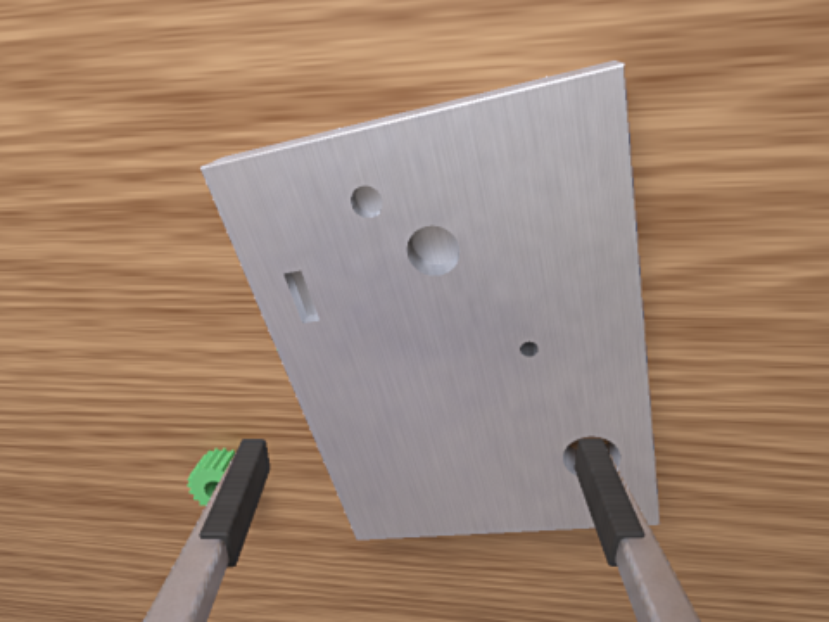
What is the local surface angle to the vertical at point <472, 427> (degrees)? Around 90 degrees
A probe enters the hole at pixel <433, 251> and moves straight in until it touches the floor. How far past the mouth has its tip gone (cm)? Around 1 centimetre
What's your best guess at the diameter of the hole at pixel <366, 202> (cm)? Around 1 centimetre
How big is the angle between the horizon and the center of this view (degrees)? Around 61 degrees
